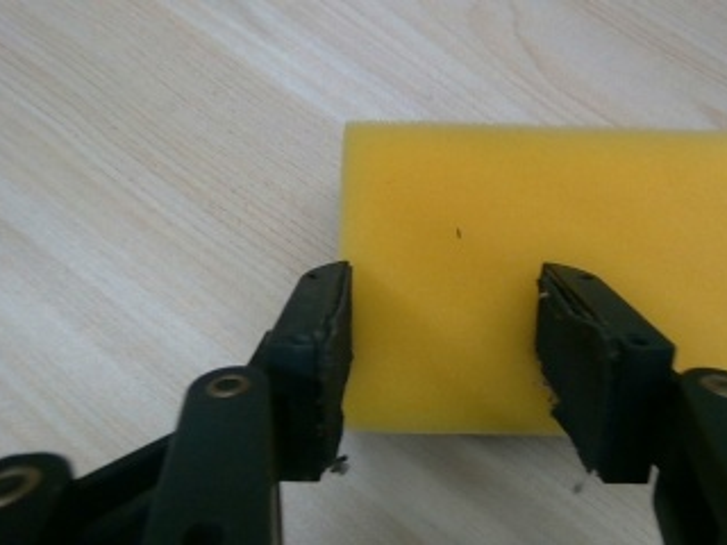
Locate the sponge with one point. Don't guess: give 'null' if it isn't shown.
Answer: (628,228)
